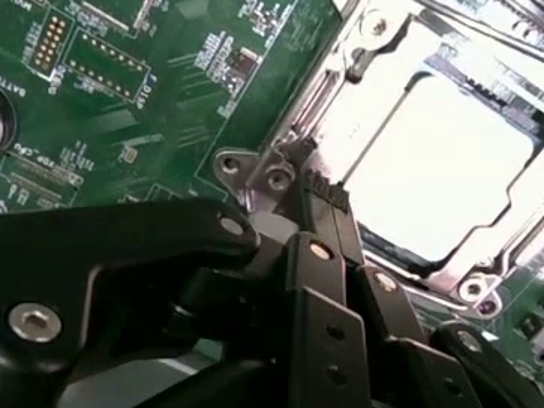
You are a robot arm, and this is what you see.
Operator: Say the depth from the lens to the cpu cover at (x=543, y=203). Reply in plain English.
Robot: Looks like 169 mm.
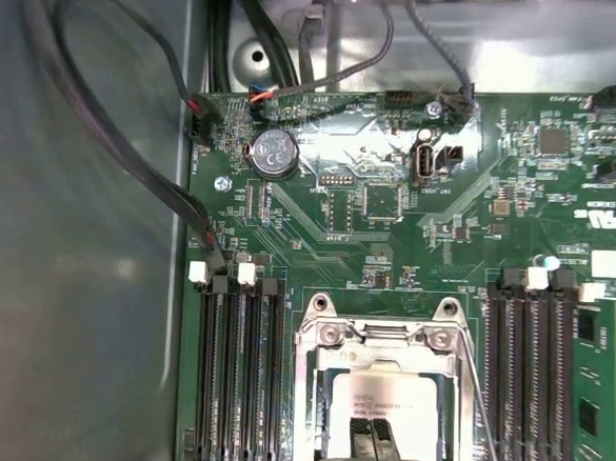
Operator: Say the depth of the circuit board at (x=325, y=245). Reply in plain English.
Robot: Looks like 182 mm.
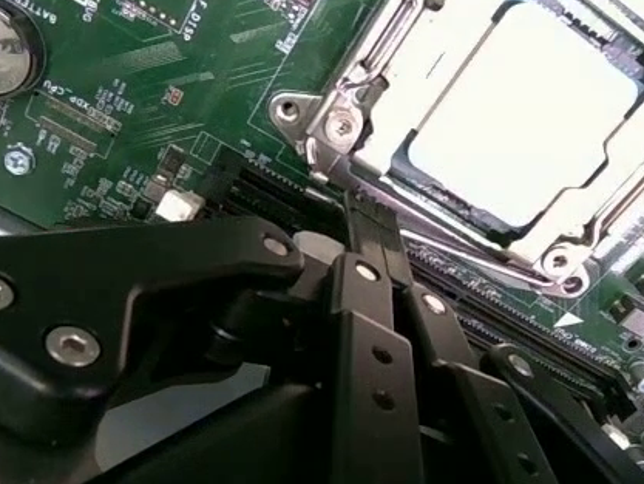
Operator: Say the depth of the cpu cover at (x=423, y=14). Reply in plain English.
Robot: Looks like 135 mm.
